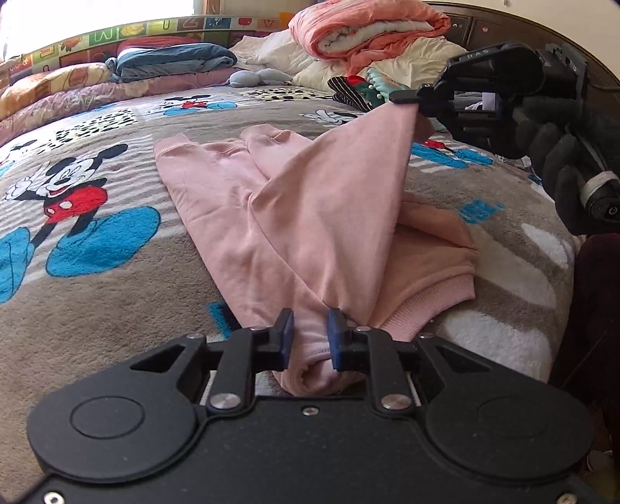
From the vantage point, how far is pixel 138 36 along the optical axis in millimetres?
1005

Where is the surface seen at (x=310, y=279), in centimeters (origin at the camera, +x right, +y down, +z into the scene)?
(-0.1, 1.7, 16.7)

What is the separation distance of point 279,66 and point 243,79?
29.3 centimetres

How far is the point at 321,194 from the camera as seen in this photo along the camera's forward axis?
0.195 m

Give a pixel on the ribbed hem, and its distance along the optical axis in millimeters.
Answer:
(434,299), 177 millimeters

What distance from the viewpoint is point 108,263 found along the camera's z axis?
0.172 m

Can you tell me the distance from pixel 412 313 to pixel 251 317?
3.78 inches

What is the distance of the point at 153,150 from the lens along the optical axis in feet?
1.069

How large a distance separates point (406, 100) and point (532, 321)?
213 mm

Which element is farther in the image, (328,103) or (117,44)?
(117,44)

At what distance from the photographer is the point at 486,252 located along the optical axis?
0.776 feet

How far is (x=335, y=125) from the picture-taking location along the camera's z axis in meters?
0.510

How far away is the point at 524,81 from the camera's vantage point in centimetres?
14.9

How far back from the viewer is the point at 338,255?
6.65 inches

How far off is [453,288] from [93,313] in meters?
0.239

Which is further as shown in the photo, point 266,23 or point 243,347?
point 266,23

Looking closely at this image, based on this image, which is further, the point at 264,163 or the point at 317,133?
the point at 317,133

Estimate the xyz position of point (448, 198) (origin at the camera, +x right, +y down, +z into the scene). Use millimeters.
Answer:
(161, -60, 309)
